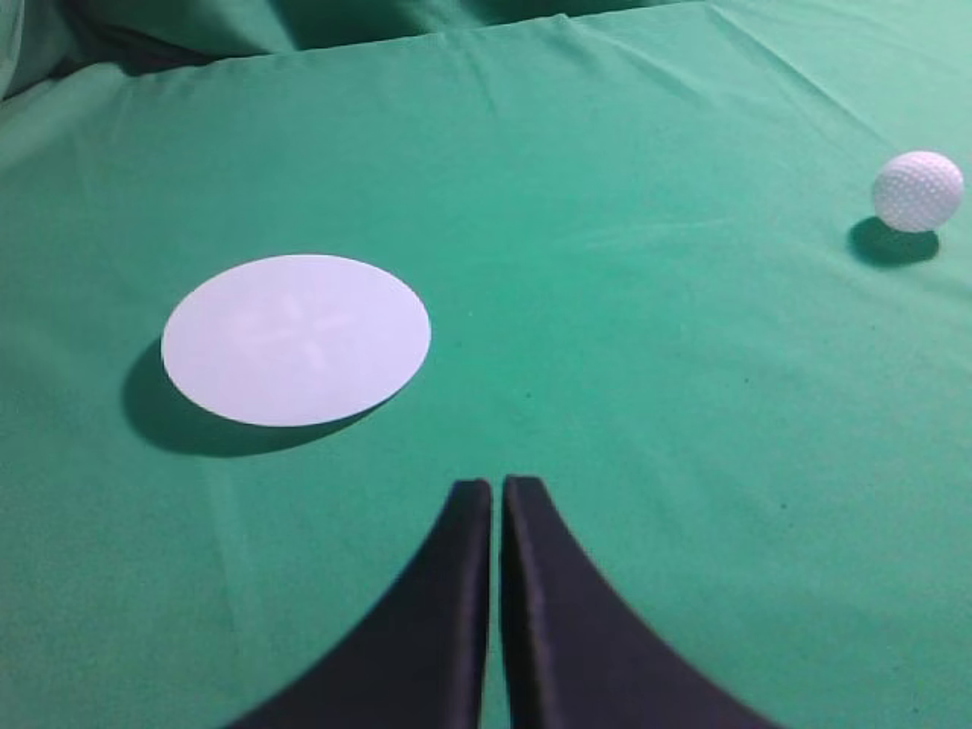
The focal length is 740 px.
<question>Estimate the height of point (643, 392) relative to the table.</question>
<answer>0.0 cm.</answer>
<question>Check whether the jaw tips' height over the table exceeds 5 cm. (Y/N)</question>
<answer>Y.</answer>
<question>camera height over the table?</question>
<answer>22.1 cm.</answer>
